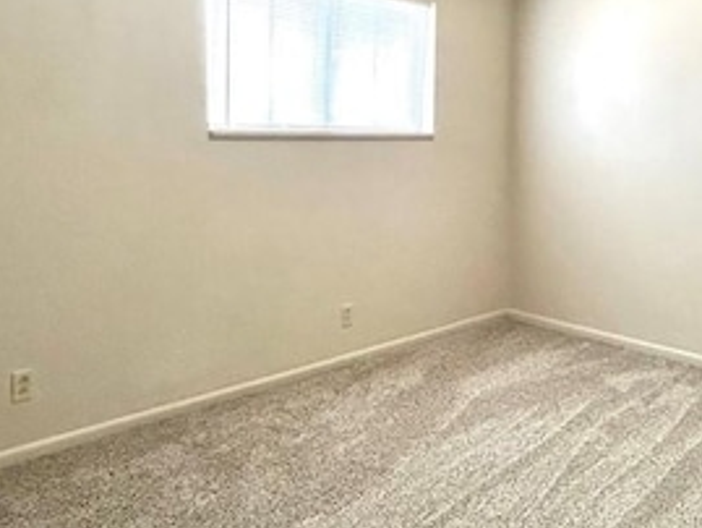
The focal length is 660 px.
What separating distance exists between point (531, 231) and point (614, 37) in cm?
132

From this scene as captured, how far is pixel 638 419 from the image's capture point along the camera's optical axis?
2.93 meters

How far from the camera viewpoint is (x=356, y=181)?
349 cm

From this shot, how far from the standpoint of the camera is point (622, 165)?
12.2 ft

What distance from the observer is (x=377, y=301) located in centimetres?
373

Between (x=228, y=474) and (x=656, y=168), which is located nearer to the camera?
(x=228, y=474)

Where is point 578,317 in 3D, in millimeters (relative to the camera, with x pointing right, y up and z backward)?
(1426, -298, -4117)

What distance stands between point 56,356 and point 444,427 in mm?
1556

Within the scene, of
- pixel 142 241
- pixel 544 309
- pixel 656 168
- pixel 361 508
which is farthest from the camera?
pixel 544 309

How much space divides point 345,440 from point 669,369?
72.9 inches

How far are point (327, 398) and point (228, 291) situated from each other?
0.67 metres

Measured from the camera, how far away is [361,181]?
3.52m

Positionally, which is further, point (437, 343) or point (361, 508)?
point (437, 343)

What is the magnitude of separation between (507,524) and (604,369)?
1582mm

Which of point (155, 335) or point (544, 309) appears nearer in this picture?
point (155, 335)

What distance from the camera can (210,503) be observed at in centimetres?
236

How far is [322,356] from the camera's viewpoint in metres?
3.54

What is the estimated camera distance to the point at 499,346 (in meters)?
3.94

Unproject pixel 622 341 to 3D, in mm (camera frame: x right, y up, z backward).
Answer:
(1604, -418, -3886)

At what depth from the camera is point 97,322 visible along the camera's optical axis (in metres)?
2.75

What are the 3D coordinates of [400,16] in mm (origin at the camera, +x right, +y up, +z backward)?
(297, 1434, -3622)

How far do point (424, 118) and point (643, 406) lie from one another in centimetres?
190

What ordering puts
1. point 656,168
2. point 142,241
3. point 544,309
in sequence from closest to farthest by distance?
point 142,241 → point 656,168 → point 544,309
